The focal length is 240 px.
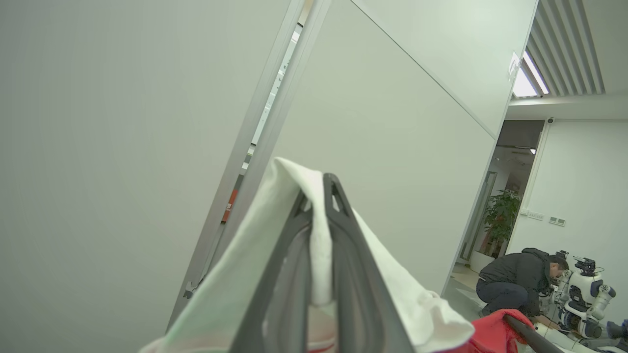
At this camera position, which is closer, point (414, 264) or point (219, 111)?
point (219, 111)

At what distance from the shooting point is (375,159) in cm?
68.4

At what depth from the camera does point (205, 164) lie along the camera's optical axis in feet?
1.561

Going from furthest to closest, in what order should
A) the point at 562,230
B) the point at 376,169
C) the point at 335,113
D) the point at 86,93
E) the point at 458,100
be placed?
the point at 562,230 > the point at 458,100 > the point at 376,169 > the point at 335,113 > the point at 86,93

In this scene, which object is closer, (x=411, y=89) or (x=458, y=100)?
(x=411, y=89)

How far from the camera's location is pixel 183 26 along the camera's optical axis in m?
0.416

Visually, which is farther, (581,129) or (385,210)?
(581,129)

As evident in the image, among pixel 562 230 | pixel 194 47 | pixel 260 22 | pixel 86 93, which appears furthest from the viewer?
pixel 562 230

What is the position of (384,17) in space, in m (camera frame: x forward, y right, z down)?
(0.604, 0.177, -0.386)

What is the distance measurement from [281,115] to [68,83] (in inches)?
14.25

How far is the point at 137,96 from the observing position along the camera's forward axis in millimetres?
401

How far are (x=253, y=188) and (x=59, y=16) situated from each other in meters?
0.422

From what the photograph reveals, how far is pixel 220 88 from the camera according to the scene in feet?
1.526

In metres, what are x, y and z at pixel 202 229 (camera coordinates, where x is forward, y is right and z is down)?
(0.493, -0.236, 0.130)

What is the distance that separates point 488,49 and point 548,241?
9.709ft

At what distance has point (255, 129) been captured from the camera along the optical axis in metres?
0.512

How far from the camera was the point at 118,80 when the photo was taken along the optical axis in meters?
0.384

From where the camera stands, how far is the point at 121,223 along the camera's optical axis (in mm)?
420

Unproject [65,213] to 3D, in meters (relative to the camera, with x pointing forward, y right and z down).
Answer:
(0.376, -0.419, 0.076)

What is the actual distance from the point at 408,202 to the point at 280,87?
55.2 cm

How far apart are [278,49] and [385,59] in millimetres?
297

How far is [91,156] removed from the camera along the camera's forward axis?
383 millimetres

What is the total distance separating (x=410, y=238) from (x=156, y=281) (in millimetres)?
750
